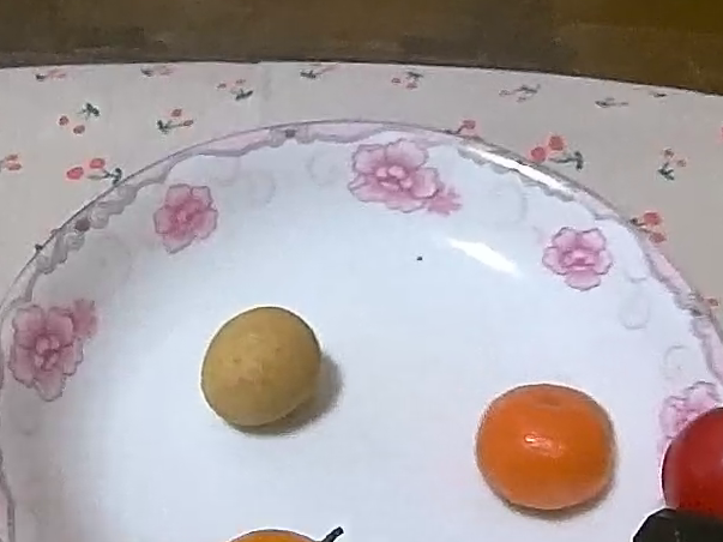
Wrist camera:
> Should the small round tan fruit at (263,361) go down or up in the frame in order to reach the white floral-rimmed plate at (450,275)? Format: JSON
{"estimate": "up"}
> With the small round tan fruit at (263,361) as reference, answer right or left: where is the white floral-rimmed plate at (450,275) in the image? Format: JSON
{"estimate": "right"}
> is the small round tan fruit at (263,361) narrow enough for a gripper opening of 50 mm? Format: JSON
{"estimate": true}
